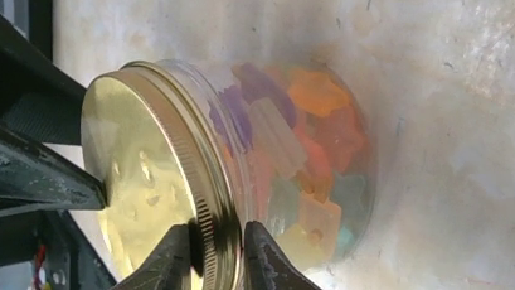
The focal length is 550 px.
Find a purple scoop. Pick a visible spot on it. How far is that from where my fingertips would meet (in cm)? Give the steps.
Where the fingertips would meet: pixel (220, 233), depth ≈ 14.9 cm
Purple scoop: pixel (262, 87), depth ≈ 16.8 cm
Ahead = object depth - fingertip depth = 16.8 - 14.9 = 1.9 cm
Right of the fingertips ≈ 1.3 cm
Down from the fingertips ≈ -4.2 cm
Total distance = sqrt(ahead^2 + right^2 + down^2) = sqrt(1.9^2 + 1.3^2 + (-4.2)^2) = 4.8 cm
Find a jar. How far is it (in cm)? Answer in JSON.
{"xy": [224, 146], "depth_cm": 14.8}
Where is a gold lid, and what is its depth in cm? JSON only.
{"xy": [150, 146], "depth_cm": 15.9}
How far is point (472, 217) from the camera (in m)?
0.15
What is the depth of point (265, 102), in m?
0.16
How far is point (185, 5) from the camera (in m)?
0.27
